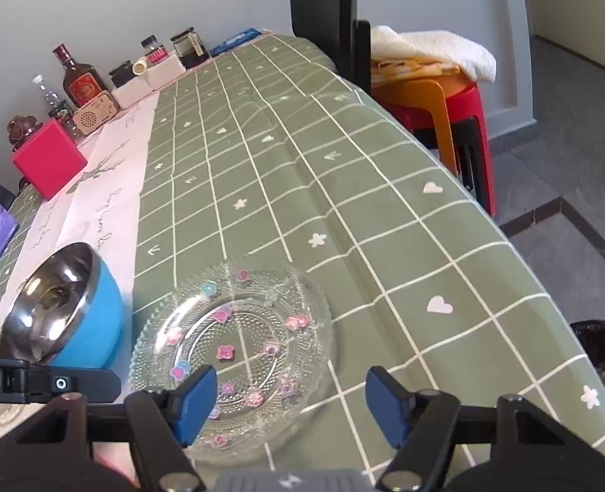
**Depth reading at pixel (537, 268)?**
99.1 centimeters

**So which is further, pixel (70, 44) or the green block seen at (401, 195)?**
not in frame

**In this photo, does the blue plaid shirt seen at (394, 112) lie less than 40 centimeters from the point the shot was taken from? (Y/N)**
blue plaid shirt not visible

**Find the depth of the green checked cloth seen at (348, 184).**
31.8 centimeters

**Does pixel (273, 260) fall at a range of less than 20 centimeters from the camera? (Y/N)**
N

